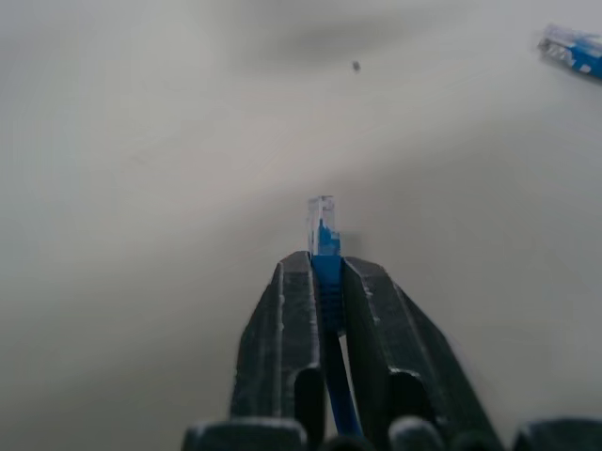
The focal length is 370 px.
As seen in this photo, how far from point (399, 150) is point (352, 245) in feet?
0.139

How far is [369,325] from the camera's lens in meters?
0.067

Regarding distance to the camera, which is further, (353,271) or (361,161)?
(361,161)

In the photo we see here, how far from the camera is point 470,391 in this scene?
5.9 cm

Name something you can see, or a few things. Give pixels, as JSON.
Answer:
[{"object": "blue Ethernet cable", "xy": [324, 246]}]

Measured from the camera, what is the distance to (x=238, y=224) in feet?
0.394

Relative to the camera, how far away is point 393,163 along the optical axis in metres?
0.130

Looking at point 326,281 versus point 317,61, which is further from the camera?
point 317,61

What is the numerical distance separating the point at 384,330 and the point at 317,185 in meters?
0.070

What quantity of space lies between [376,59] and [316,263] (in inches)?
4.08

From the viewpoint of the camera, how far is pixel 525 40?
153mm

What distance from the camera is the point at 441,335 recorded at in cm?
6.5

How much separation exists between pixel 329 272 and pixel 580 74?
0.448ft

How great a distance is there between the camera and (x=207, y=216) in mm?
122

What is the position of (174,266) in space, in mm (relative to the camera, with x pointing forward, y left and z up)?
(114, 37, -13)

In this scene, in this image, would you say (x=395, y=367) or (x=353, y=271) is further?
(x=353, y=271)

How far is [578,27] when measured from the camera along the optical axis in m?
0.153

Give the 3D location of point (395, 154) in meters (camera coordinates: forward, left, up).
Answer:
(0.132, -0.035, 0.025)
